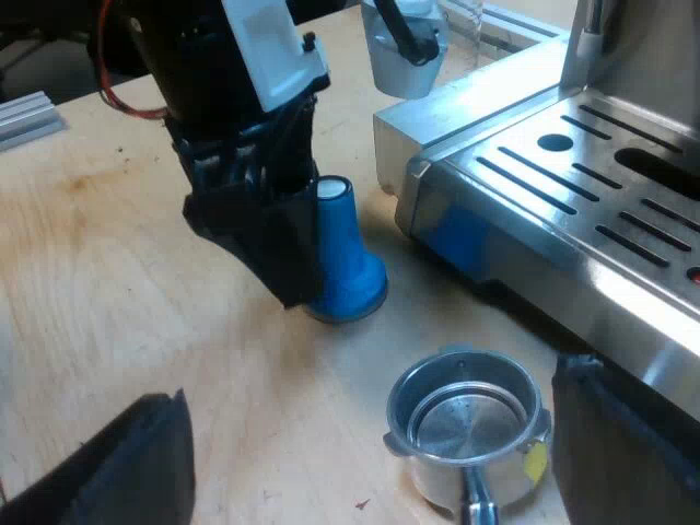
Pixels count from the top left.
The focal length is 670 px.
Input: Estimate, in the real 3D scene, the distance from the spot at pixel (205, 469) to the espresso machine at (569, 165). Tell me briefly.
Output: Close to 9.0 in.
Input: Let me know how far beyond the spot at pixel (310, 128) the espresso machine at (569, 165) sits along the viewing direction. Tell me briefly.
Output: The gap is 2.6 in.
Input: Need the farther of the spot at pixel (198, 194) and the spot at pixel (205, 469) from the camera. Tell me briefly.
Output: I'd go with the spot at pixel (205, 469).
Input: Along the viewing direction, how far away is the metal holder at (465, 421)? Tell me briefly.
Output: About 10.8 in from the camera.
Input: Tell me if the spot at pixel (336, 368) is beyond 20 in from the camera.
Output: no
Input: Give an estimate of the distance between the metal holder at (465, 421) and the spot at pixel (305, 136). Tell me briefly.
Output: Best guess: 5.3 in.
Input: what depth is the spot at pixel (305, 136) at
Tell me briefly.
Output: Approximately 10.8 in.
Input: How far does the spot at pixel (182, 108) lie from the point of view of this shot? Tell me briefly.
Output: 10.1 in.
